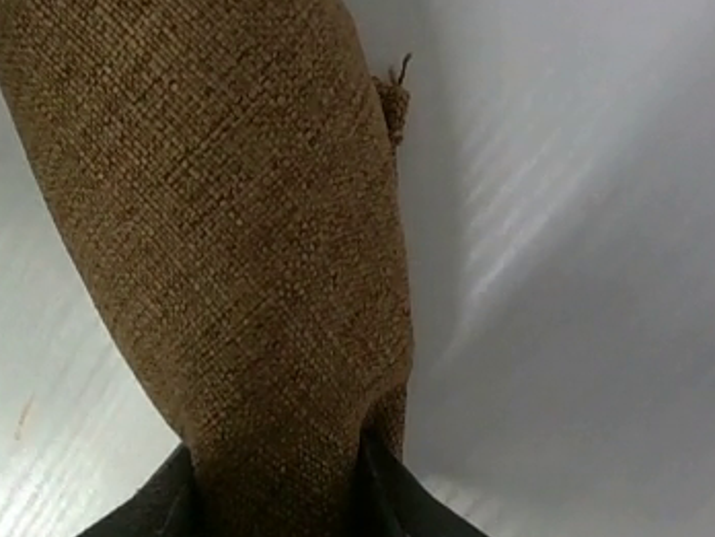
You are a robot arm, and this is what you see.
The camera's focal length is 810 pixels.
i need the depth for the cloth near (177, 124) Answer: I'd estimate 0.100 metres.
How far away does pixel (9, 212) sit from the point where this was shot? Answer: Looks like 0.160 metres.
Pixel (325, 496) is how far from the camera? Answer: Roughly 0.115 metres from the viewpoint.
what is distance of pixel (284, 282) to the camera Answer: 0.107 metres.
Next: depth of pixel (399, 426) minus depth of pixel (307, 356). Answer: Pixel (399, 426) sits 0.023 metres further back.
